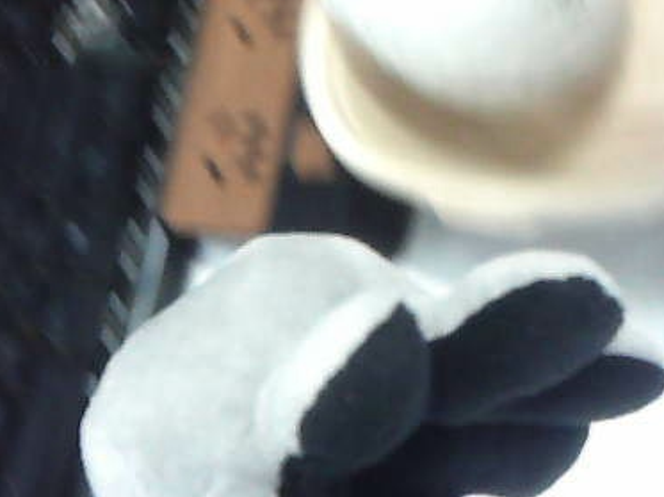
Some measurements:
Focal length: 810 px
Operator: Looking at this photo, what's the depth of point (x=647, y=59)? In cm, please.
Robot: About 19.8 centimetres
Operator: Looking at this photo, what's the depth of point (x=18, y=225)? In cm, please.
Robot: About 26.8 centimetres
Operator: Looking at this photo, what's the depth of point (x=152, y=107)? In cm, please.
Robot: About 25.7 centimetres
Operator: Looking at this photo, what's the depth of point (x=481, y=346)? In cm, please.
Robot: About 10.1 centimetres
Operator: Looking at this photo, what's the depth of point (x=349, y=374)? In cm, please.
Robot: About 9.1 centimetres
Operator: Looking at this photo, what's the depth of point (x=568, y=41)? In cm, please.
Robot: About 17.2 centimetres
